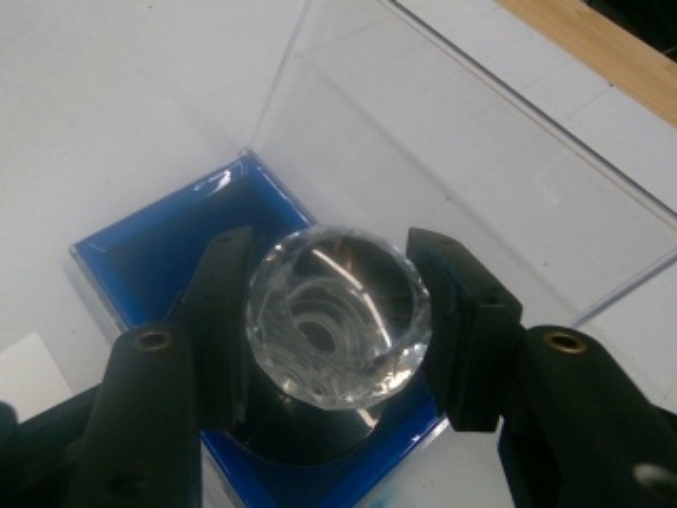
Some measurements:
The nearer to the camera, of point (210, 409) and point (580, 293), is point (210, 409).
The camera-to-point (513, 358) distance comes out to 8 cm.
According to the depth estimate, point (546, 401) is 6 cm from the camera.
